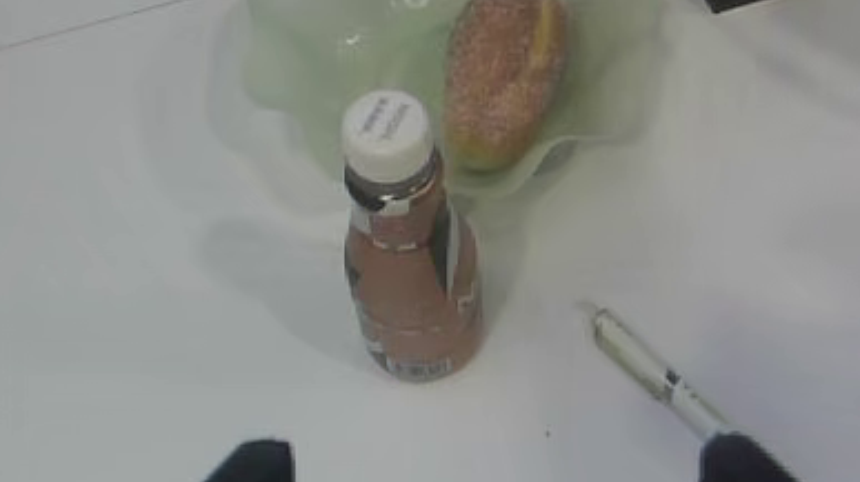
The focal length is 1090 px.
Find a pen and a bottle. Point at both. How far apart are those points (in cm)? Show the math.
Pen: pixel (661, 376), depth ≈ 50.0 cm
Bottle: pixel (410, 267), depth ≈ 43.4 cm
Offset in the image plane ≈ 12.3 cm
Depth offset = 50.0 - 43.4 = 6.6 cm
Total distance = √(offset in the image plane² + depth offset²) = √(12.3² + 6.6²) = 14.0 cm
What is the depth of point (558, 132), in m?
0.555
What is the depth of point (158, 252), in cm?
56.4
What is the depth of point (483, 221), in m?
0.562
